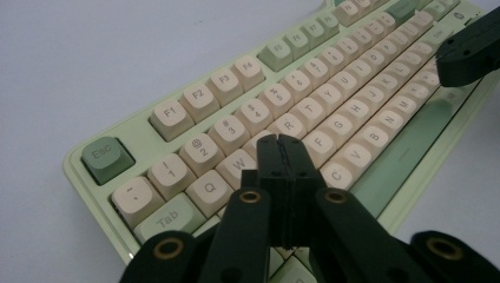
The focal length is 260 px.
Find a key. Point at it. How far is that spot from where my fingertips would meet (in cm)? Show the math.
Where the fingertips would meet: pixel (272, 158), depth: about 11.4 cm
Key: pixel (171, 175), depth: about 12.2 cm
Forward = object depth - fingertip depth = 12.2 - 11.4 = 0.8 cm
Right of the fingertips: about -4.7 cm
Down from the fingertips: about 0.8 cm
Distance = sqrt(forward^2 + right^2 + down^2) = sqrt(0.8^2 + (-4.7)^2 + 0.8^2) = 4.8 cm
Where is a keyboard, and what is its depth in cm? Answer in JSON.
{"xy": [334, 85], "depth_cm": 17.1}
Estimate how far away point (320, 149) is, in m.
0.140
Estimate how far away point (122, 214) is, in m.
0.113
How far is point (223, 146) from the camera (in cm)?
13.6
